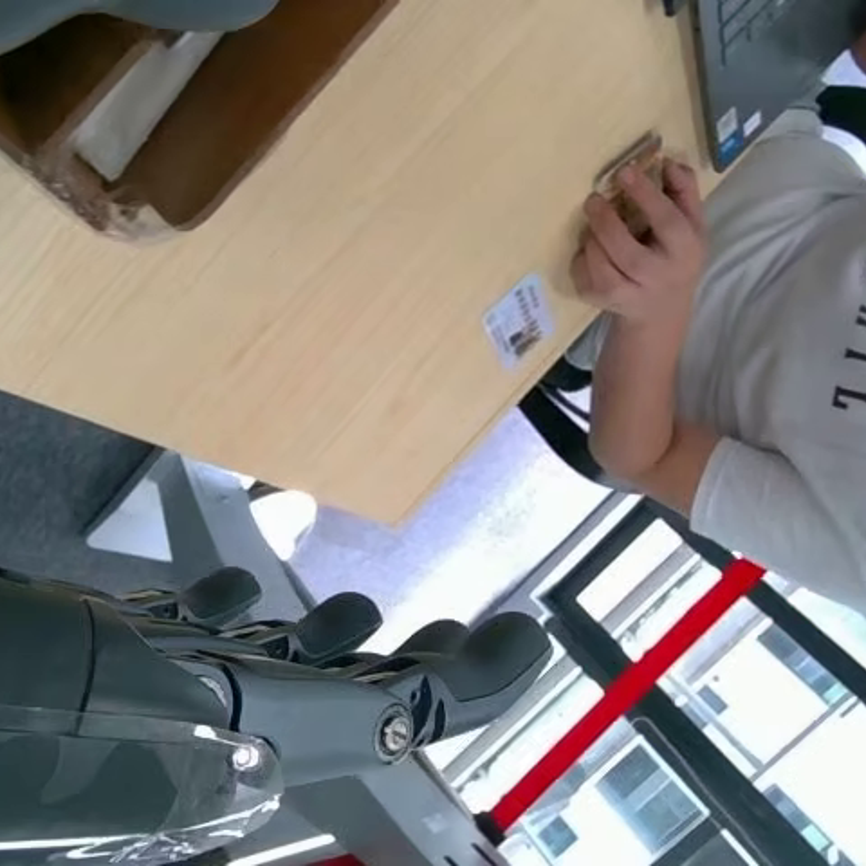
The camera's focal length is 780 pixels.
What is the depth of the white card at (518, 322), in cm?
59.9
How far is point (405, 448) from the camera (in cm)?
61.7
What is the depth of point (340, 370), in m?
0.51
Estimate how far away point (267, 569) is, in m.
1.56
